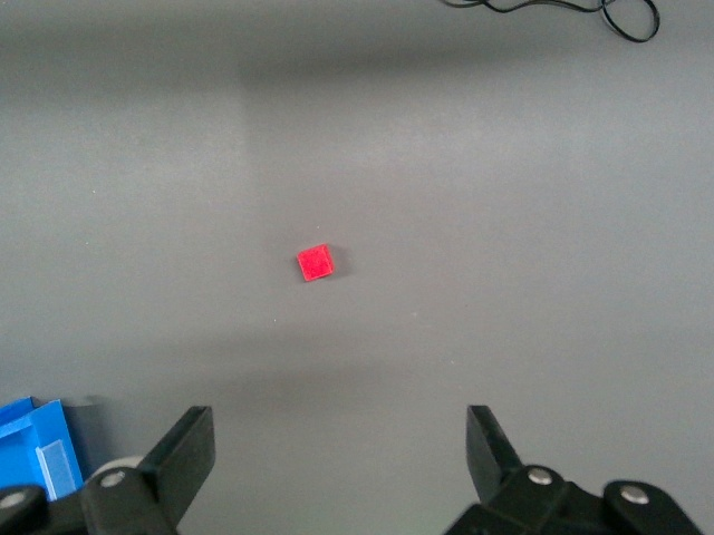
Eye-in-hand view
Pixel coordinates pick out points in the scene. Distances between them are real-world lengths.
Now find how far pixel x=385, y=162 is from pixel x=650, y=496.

50.2 centimeters

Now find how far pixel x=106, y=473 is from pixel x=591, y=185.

60.3 centimeters

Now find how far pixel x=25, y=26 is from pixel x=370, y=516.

80.8 centimeters

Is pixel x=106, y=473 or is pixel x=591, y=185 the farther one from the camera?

pixel x=591, y=185

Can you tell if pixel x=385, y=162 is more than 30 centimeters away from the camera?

yes

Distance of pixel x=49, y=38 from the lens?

53.9 centimeters

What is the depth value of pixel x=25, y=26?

53.7 centimeters

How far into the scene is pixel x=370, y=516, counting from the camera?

63.9 centimeters

